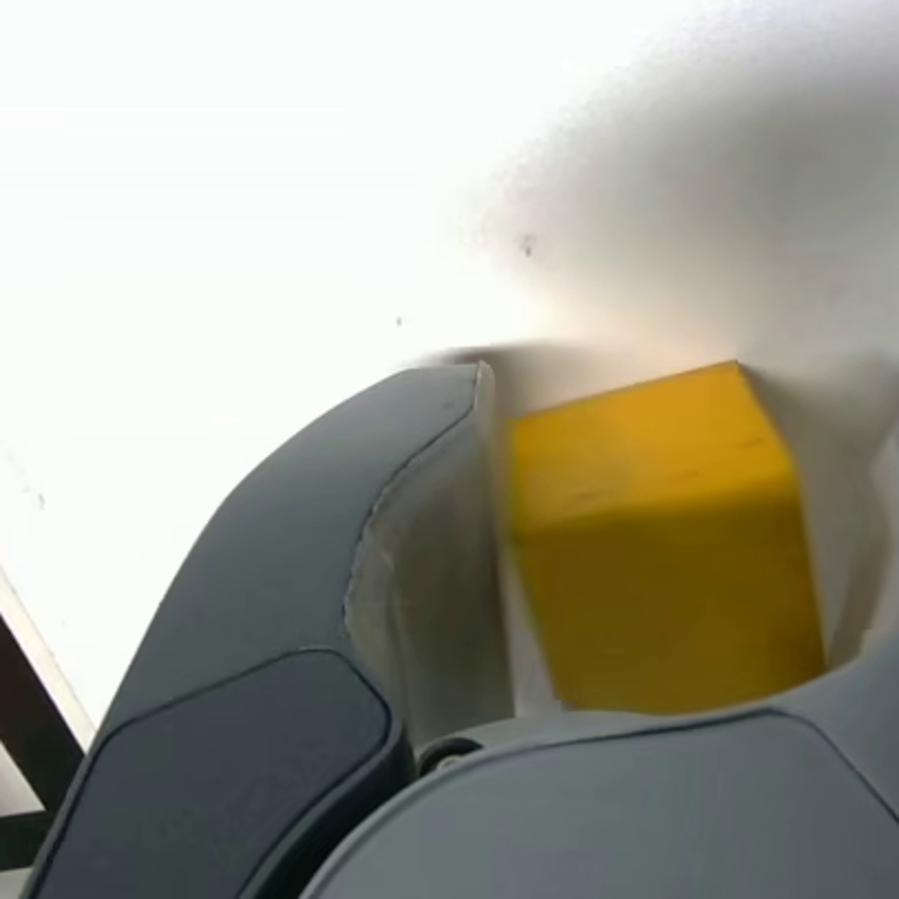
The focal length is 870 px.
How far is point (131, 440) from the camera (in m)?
0.16
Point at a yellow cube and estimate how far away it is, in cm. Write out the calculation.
Position in the image: (668, 542)
Edge pixels: (523, 582), (804, 515)
Size in the image = √((804 − 523)² + (582 − 515)²) = 289 px
Actual size ≈ 3.9 cm
Distance = focal length × actual size / size in the image = 870 × 3.9 / 289 = 11.7 cm
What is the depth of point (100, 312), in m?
0.15
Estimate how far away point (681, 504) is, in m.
0.12
